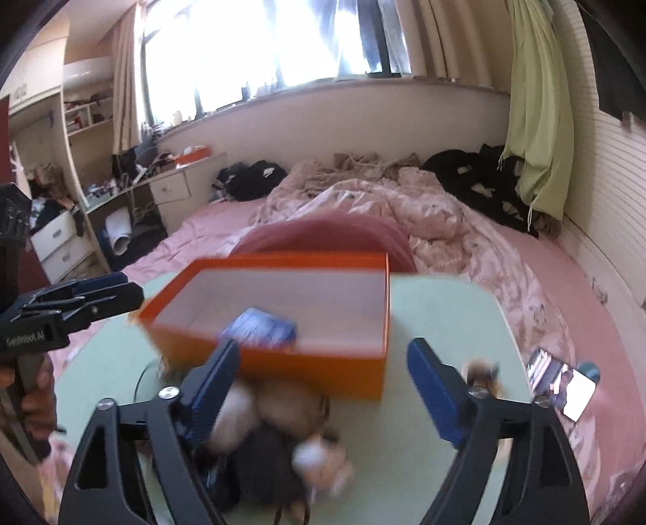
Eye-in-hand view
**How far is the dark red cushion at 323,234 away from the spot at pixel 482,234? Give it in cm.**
Approx. 56.0 cm

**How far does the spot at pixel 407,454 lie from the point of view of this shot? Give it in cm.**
Approx. 13.5 cm

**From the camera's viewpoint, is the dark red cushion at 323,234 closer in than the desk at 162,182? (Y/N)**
Y

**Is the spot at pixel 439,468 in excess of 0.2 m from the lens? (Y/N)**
N

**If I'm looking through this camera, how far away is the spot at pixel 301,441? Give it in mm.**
Approx. 135 mm

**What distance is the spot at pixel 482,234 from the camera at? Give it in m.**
Approx. 0.637 m

